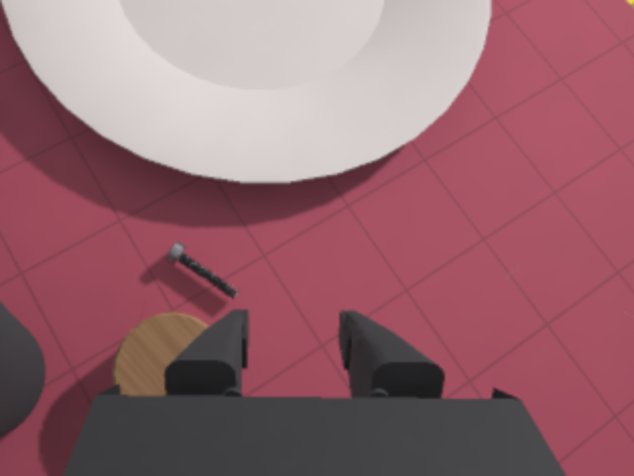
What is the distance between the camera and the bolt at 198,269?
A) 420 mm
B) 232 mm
B
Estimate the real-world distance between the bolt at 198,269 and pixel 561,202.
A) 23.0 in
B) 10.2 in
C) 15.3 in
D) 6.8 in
D
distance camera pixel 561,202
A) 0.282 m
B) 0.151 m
A
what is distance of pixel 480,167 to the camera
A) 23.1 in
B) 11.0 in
B
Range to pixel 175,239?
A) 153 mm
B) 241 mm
B
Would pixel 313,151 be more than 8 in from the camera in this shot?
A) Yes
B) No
A
